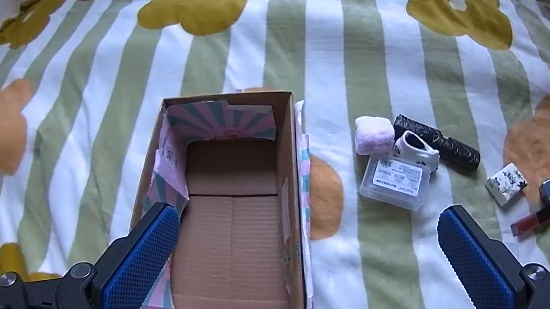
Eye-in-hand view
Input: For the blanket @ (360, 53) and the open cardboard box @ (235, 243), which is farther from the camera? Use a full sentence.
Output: Between the blanket @ (360, 53) and the open cardboard box @ (235, 243), the object deeper in the scene is the blanket.
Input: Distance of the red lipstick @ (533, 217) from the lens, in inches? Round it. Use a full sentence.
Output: In this image, the depth of the red lipstick @ (533, 217) is roughly 14 in.
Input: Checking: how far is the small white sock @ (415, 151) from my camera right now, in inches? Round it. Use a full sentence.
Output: The small white sock @ (415, 151) appears at a camera distance of 16 in.
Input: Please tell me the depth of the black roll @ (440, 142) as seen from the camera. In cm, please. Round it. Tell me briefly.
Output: The depth of the black roll @ (440, 142) is 42 cm.
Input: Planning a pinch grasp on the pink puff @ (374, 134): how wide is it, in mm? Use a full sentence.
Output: To fit around the pink puff @ (374, 134), the fingers should spread 52 mm.
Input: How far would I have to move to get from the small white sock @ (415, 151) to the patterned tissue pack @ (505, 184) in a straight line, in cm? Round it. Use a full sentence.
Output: Measured in 3D, the distance from the small white sock @ (415, 151) to the patterned tissue pack @ (505, 184) is 16 cm.
